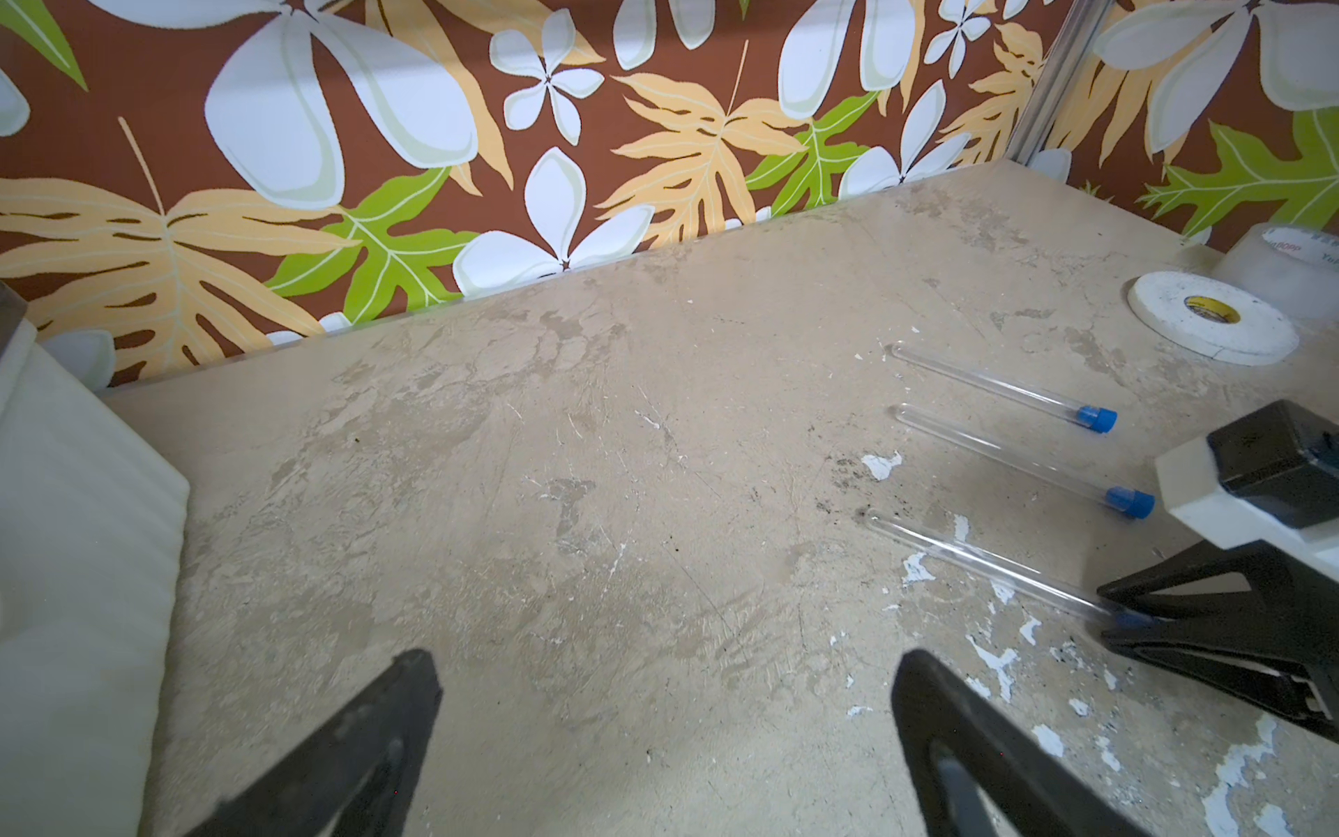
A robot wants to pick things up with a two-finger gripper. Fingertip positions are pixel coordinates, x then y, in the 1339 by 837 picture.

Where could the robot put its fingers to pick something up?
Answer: [[1119, 527], [1127, 484]]

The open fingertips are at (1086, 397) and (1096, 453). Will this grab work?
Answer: Yes

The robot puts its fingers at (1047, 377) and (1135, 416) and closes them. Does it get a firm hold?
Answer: No

